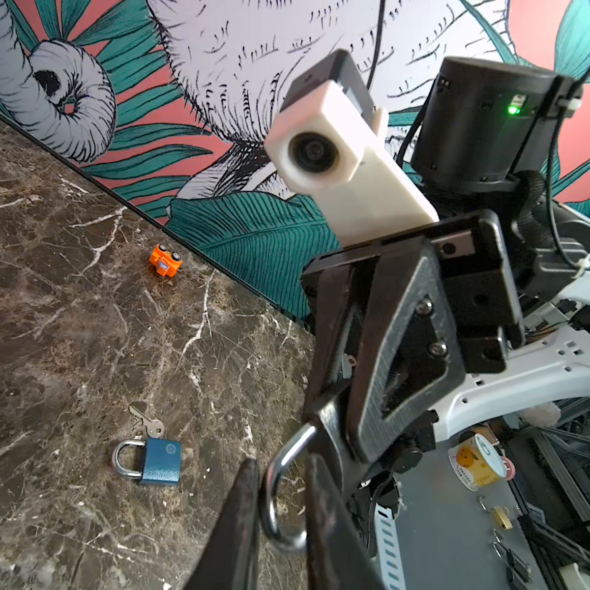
**Which of these two is further from the camera: the small key at 153,425, the orange toy?**
The orange toy

**Tell me the actual length of the blue padlock.**
2.4 inches

